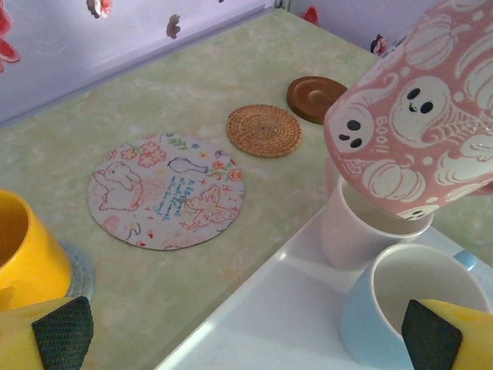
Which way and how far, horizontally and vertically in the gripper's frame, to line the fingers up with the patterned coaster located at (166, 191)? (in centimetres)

9.6 cm left, 11.2 cm down

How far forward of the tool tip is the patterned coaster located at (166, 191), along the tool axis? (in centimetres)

about 26.4 cm

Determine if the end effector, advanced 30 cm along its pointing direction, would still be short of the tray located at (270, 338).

no

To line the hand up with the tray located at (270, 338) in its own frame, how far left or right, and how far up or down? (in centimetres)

2.2 cm right, 18.6 cm down

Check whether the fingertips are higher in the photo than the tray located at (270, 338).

yes

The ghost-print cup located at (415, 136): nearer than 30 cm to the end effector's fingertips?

yes

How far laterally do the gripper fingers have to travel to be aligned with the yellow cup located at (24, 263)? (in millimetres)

155 mm left

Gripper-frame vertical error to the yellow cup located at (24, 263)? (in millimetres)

78 mm down

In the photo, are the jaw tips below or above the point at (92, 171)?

below

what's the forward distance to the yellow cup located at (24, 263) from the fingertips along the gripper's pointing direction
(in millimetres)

about 99 mm

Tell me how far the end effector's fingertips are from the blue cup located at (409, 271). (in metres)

about 0.218 m

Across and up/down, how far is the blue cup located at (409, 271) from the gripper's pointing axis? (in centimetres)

13.3 cm right, 11.1 cm down

